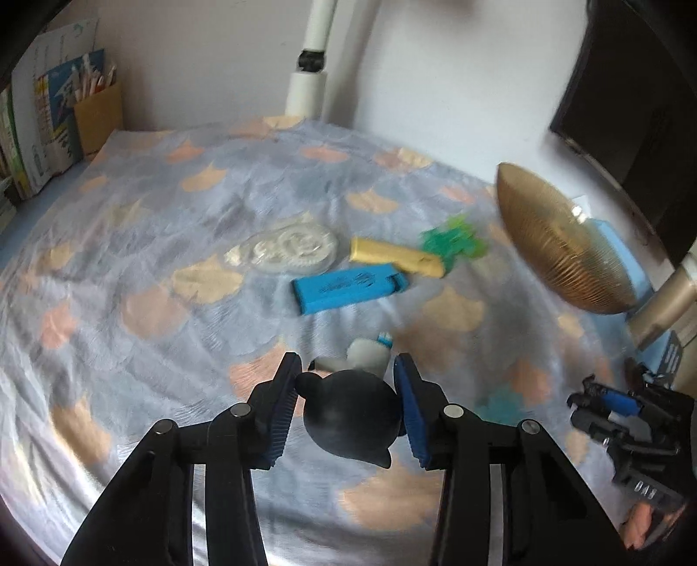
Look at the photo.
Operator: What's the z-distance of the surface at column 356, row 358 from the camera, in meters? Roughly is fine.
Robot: The surface at column 356, row 358 has a depth from the camera of 0.13 meters.
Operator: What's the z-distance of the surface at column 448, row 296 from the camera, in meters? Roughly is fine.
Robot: The surface at column 448, row 296 has a depth from the camera of 0.21 meters.
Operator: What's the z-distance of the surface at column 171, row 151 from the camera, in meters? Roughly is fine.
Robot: The surface at column 171, row 151 has a depth from the camera of 0.27 meters.
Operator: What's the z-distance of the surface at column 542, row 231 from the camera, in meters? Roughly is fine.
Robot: The surface at column 542, row 231 has a depth from the camera of 0.20 meters.
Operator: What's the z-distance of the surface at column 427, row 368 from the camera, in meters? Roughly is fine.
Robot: The surface at column 427, row 368 has a depth from the camera of 0.17 meters.
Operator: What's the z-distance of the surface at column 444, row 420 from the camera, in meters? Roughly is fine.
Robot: The surface at column 444, row 420 has a depth from the camera of 0.07 meters.
